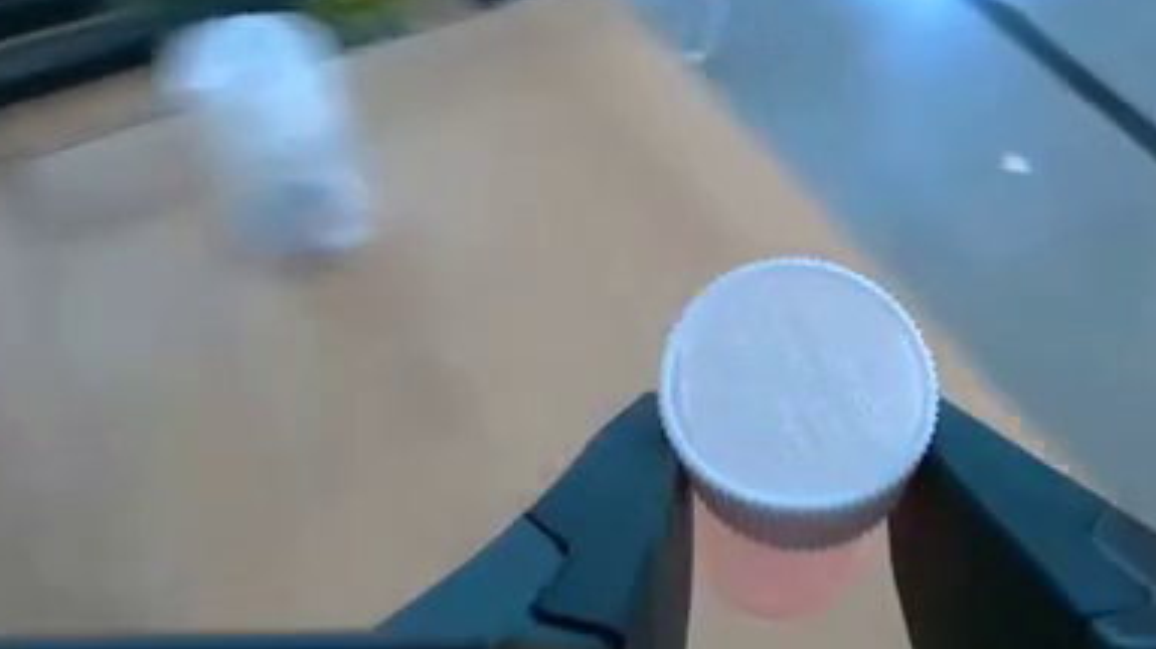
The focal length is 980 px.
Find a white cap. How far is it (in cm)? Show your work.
Position in the image: (798, 399)
Edge pixels: (675, 329), (921, 452)
Size in the image = √((921 − 675)² + (452 − 329)²) = 275 px
Real size ≈ 2.5 cm
Distance from the camera = focal length × real size ÷ size in the image = 980 × 2.5 ÷ 275 = 8.9 cm
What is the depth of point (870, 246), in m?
1.605
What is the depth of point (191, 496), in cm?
22.3
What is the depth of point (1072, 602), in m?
0.061
